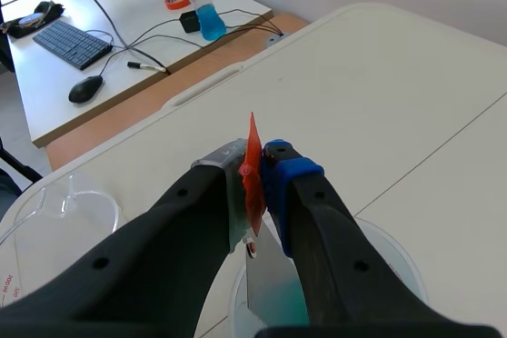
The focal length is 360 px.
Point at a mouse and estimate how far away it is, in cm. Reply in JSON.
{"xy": [84, 91], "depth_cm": 88.0}
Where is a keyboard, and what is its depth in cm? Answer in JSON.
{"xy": [77, 47], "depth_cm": 107.0}
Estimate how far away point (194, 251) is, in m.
0.088
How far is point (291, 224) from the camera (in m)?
0.102
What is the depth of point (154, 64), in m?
0.932
